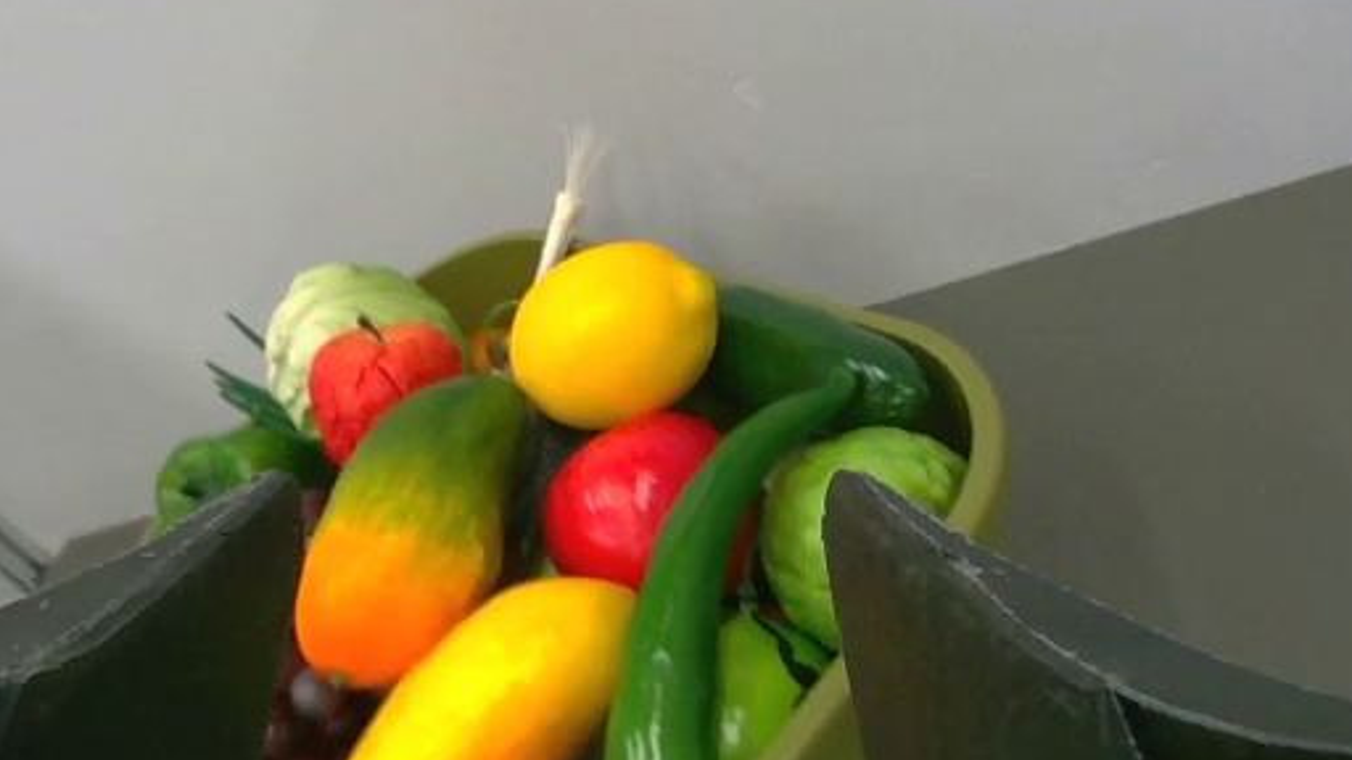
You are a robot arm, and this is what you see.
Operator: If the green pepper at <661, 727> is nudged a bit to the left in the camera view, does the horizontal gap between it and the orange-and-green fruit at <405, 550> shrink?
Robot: yes
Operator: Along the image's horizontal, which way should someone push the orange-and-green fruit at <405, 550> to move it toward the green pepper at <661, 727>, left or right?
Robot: right
